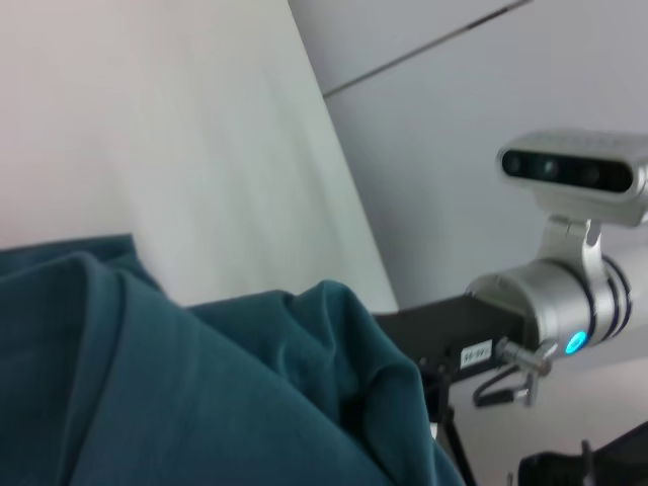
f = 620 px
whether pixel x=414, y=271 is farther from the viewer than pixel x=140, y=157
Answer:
Yes
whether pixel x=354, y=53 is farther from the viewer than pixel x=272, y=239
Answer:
Yes
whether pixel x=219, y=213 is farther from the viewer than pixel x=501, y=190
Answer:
No
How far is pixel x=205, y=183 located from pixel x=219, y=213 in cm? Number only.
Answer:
2.2
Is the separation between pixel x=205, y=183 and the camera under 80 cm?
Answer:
Yes
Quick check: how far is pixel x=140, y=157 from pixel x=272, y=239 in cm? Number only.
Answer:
14.1
